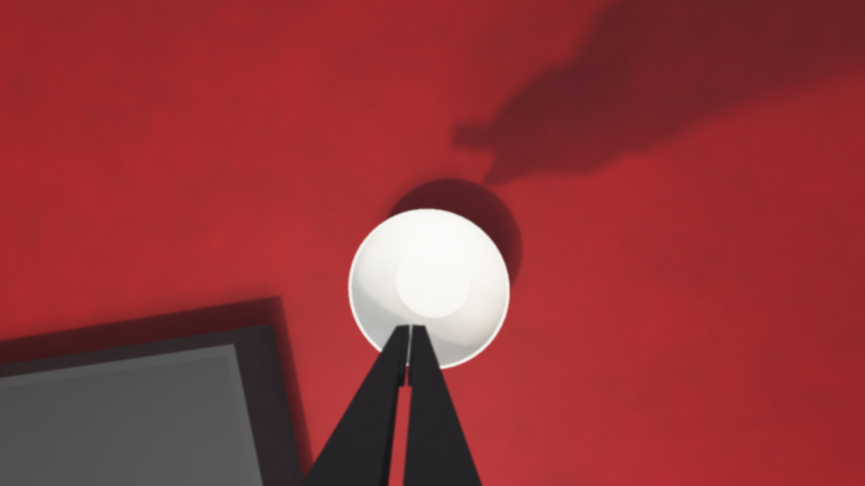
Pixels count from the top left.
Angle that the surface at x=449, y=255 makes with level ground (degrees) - 1 deg
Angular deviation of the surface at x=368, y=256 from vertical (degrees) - 27 deg
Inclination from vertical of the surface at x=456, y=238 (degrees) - 43 deg
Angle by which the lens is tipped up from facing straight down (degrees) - 8 deg
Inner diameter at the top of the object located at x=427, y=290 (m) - 0.10 m
